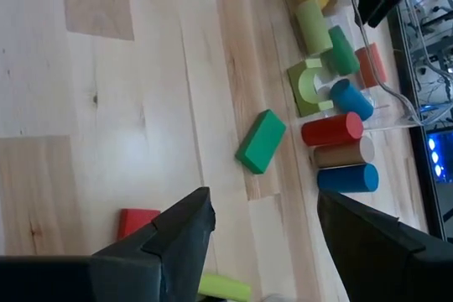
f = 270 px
**Question:** Camera-to-green bar at (261, 140) range?
**Answer:** approximately 10.4 inches

**Question:** does the gripper's pointing line pass within 0.5 inches of the green bar at (261, 140)
Answer yes or no.
**Answer:** no

